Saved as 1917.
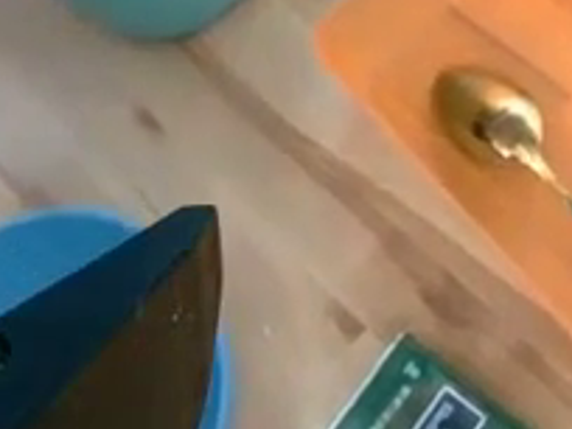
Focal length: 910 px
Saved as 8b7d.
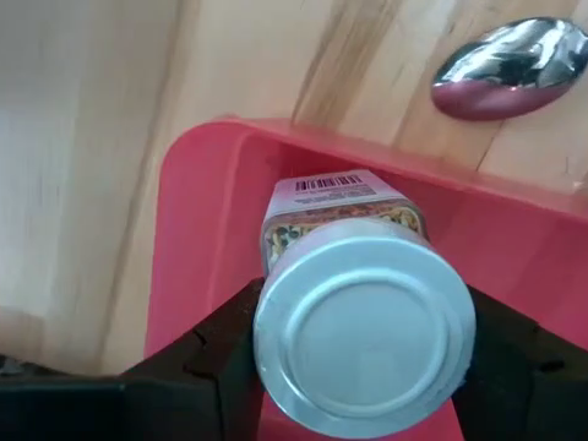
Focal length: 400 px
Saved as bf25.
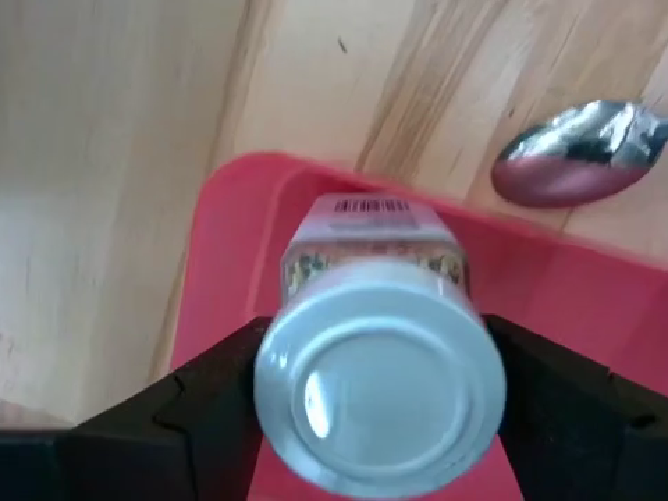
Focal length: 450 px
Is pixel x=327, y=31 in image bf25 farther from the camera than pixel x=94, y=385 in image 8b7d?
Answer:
Yep.
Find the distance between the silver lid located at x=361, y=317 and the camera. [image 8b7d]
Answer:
73 mm.
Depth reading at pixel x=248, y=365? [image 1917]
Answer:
435 mm.
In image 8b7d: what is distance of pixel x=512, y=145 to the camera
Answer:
167 mm.
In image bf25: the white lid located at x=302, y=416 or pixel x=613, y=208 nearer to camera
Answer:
The white lid located at x=302, y=416.
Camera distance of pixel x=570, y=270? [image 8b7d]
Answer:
188 mm.
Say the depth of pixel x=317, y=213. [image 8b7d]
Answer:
99 mm.
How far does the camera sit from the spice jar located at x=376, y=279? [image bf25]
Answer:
78 mm.
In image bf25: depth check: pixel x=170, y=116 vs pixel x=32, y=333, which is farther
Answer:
Pixel x=32, y=333.
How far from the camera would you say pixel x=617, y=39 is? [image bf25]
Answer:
155 mm.
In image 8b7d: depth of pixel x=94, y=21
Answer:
161 mm.
